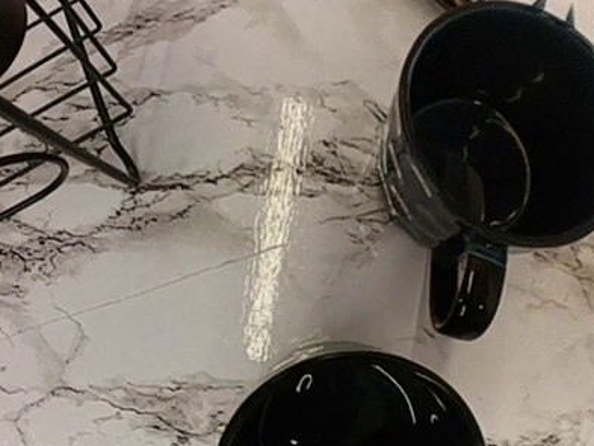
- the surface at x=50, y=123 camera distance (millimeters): 254
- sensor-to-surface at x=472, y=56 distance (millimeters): 199
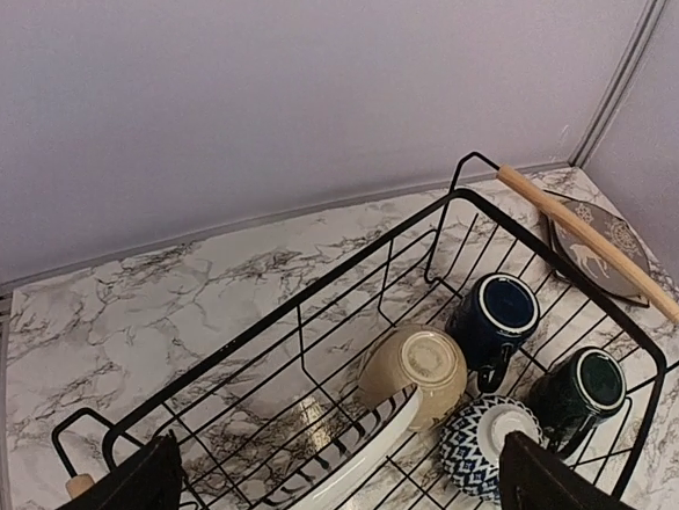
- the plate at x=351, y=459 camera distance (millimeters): 194
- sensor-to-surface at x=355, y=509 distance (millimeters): 335
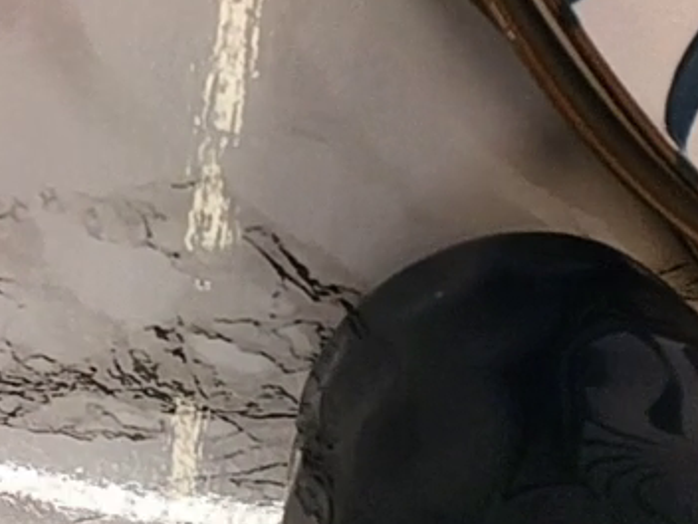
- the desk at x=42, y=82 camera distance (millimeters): 129
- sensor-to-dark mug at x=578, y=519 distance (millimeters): 56
